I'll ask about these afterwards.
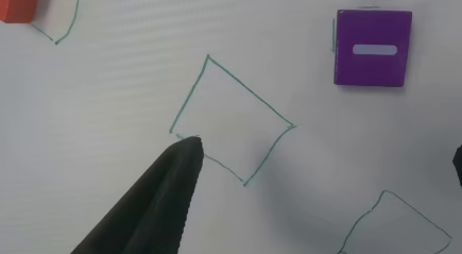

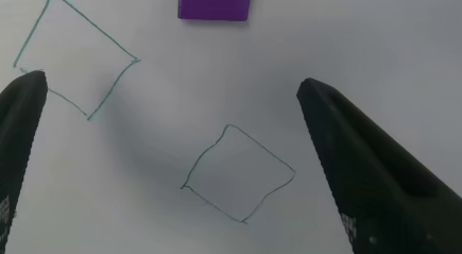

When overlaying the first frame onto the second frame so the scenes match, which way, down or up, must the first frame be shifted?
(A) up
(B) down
A
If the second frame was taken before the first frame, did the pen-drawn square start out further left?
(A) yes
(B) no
A
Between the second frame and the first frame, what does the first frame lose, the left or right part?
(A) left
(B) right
B
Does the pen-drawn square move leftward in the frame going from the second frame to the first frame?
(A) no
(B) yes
A
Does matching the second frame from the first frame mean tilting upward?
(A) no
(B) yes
A
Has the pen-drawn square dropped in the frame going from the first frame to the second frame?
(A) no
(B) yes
A
